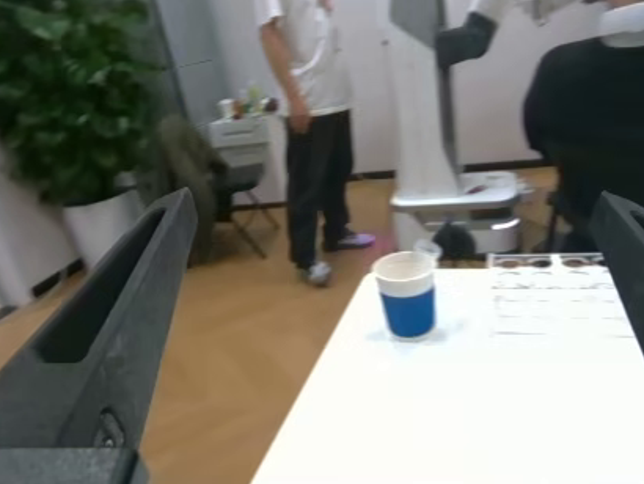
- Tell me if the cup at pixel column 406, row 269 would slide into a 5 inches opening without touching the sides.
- Yep
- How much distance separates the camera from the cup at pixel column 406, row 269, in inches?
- 24.8 inches
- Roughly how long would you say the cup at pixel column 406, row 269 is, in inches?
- 4.0 inches
